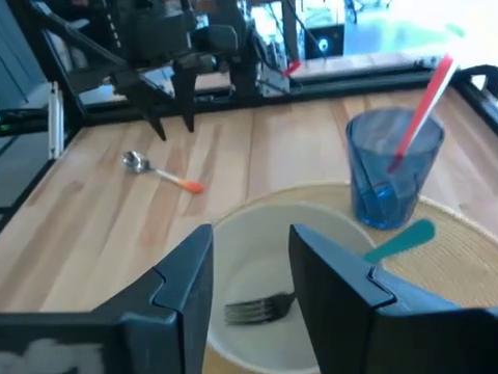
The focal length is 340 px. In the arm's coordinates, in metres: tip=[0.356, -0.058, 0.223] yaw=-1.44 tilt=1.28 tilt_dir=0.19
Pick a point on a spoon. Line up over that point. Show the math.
Spoon: pixel (160, 172)
Where the gripper would land: below the picture
Gap right in the picture ≈ -0.162 m
Gap up in the picture ≈ 0.366 m
Picture right, in the arm's axes = (cos(yaw), sin(yaw)) = (cos(-1.44), sin(-1.44)) = (0.130, -0.991)
Picture up, in the arm's axes = (-sin(yaw), cos(yaw)) = (0.991, 0.130)
Move = gap right * picture right + gap up * picture up = -0.162 * (0.130, -0.991) + 0.366 * (0.991, 0.130) = (0.342, 0.208) m
Goal = tip + move = (0.356, -0.058) + (0.342, 0.208) = (0.698, 0.150) m
Distance to move = sqrt(0.342^2 + 0.208^2) = 0.400 m
Lined up to begin with (within 0.02 m)? 0.400 >= 0.02, so no
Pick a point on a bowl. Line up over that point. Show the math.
Bowl: pixel (253, 275)
Where the gripper would land: below the picture
Gap right in the picture ≈ -0.025 m
Gap up in the picture ≈ 0.153 m
Picture right, in the arm's axes = (cos(yaw), sin(yaw)) = (cos(-1.44), sin(-1.44)) = (0.130, -0.991)
Picture up, in the arm's axes = (-sin(yaw), cos(yaw)) = (0.991, 0.130)
Move = gap right * picture right + gap up * picture up = -0.025 * (0.130, -0.991) + 0.153 * (0.991, 0.130) = (0.148, 0.045) m
Goal = tip + move = (0.356, -0.058) + (0.148, 0.045) = (0.504, -0.013) m
Distance to move = sqrt(0.148^2 + 0.045^2) = 0.155 m
Lined up to begin with (within 0.02 m)? 0.155 >= 0.02, so no
